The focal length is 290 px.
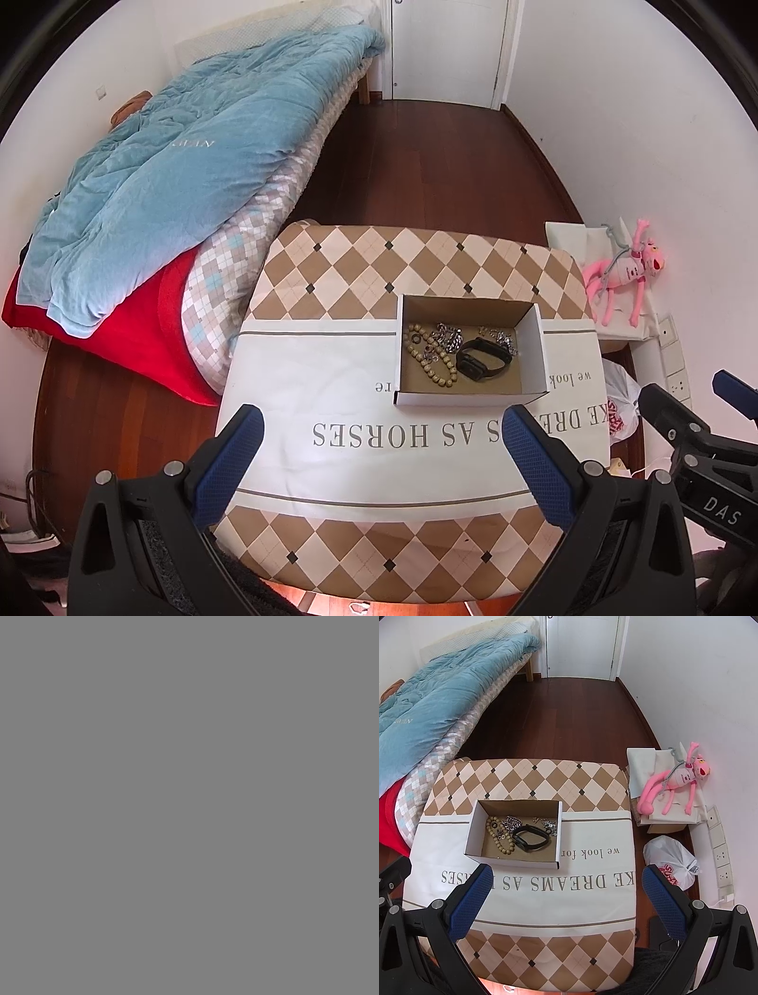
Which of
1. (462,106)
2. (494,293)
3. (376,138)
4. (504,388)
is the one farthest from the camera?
(462,106)

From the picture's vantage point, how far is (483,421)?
342 mm

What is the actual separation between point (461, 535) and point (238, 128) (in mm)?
759

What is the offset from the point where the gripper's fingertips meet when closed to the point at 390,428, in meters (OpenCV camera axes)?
(0.013, 0.096, 0.213)

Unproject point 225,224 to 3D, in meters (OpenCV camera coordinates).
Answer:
(-0.297, -0.187, 0.476)

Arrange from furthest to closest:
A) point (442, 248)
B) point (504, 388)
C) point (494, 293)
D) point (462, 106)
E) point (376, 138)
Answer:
point (462, 106)
point (376, 138)
point (442, 248)
point (494, 293)
point (504, 388)

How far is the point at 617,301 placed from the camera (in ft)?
2.325

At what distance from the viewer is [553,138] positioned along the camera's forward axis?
1.146m

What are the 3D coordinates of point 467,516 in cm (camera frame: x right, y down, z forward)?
(10.6, 23.7, 28.7)

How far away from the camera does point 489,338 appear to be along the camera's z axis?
1.288 ft

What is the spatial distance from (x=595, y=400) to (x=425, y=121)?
6.213 feet

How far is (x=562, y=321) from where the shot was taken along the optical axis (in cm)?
40.4

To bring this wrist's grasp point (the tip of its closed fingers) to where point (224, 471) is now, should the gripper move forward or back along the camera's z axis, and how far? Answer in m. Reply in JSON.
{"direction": "back", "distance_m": 0.056}

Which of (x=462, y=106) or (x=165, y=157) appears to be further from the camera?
(x=462, y=106)

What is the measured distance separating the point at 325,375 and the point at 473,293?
248mm

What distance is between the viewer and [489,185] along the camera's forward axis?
1250 mm

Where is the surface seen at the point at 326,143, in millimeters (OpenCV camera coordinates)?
(-312, -1022, 1431)

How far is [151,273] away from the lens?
1.216ft

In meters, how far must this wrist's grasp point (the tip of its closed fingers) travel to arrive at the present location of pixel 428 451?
0.240

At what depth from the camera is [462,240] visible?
0.478 metres

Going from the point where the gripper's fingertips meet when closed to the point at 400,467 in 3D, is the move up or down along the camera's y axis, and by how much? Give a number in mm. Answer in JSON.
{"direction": "down", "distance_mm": 141}

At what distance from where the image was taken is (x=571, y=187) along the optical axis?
1.083 meters

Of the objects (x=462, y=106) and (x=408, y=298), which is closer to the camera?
(x=408, y=298)

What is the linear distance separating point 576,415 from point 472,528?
21.6 centimetres

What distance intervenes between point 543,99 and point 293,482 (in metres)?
1.997

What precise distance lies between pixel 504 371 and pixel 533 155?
170.8 cm

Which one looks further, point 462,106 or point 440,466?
point 462,106
